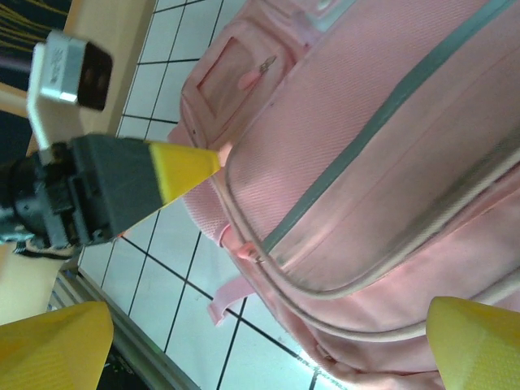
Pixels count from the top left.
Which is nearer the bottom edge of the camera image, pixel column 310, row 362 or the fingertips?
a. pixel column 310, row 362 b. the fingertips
a
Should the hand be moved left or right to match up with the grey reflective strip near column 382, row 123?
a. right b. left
a
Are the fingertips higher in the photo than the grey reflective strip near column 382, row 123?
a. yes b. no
b
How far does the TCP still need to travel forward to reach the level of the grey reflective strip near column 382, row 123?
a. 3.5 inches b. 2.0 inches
a
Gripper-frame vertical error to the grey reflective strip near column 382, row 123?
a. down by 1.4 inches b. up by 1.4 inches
b
